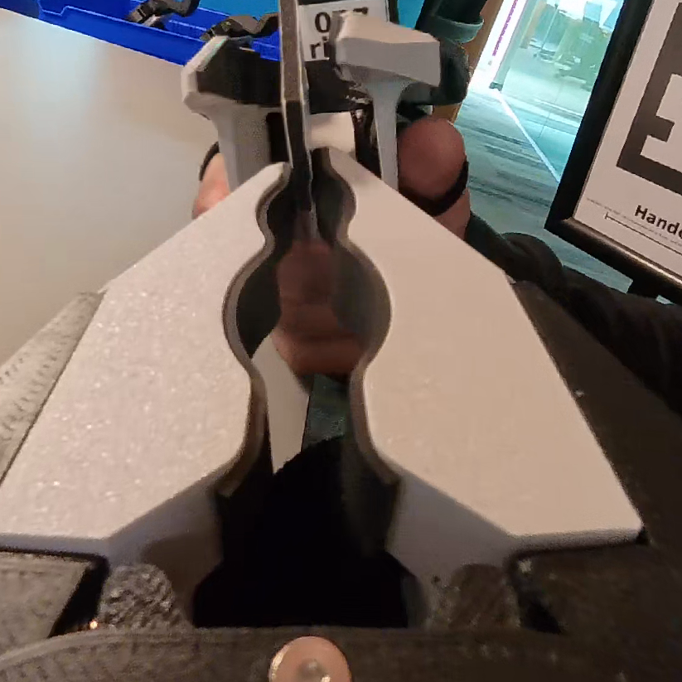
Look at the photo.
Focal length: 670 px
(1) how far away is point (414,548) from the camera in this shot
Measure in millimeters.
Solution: 76 millimeters
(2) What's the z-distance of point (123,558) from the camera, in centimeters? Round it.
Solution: 7 centimeters
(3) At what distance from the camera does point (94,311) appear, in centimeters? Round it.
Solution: 9 centimeters
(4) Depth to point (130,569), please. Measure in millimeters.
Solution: 65 millimeters
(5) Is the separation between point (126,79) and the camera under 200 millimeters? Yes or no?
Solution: No
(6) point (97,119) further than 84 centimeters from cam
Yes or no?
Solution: No
